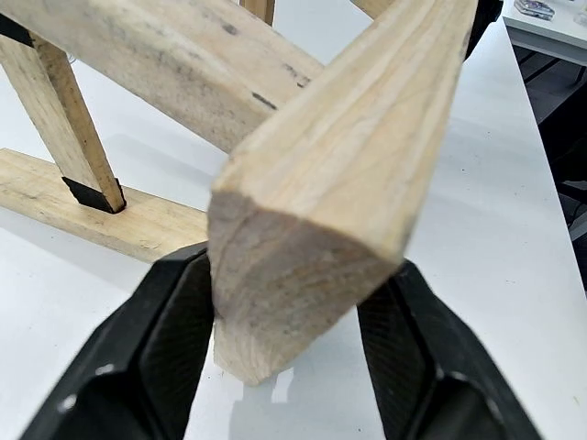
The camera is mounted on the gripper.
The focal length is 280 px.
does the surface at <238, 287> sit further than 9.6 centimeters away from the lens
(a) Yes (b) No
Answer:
(b)
